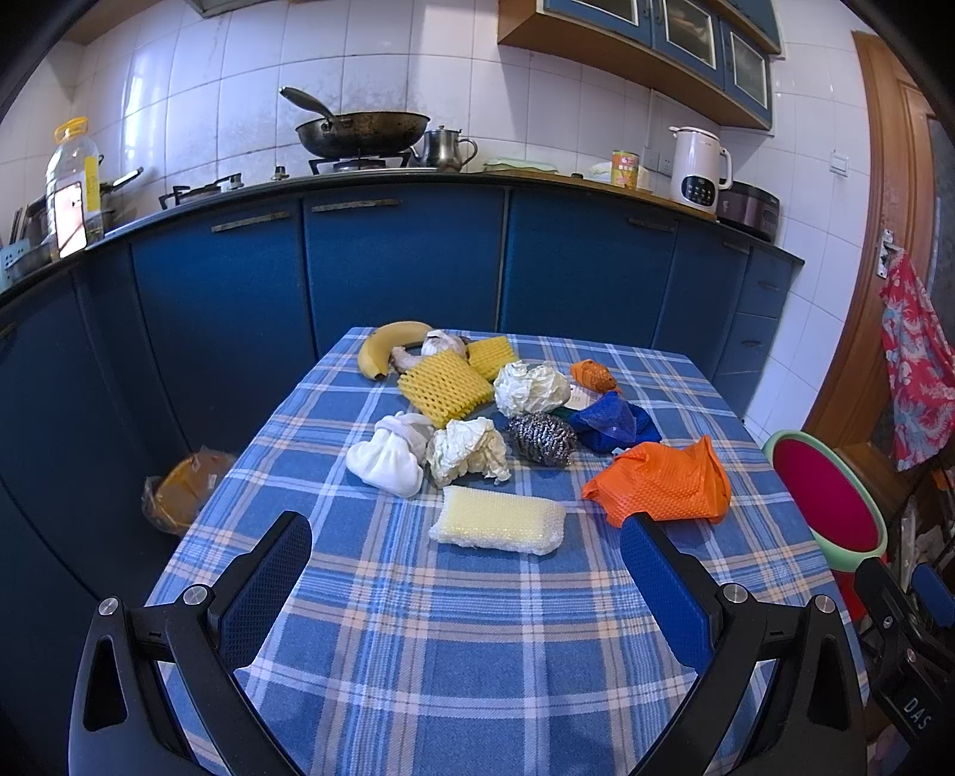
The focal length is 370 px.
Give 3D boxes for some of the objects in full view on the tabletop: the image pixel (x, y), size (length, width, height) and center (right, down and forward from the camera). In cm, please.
- white cloth: [390, 462], [5.9, 5.8, 4.3], [-6.8, 5.2, 27.6] cm

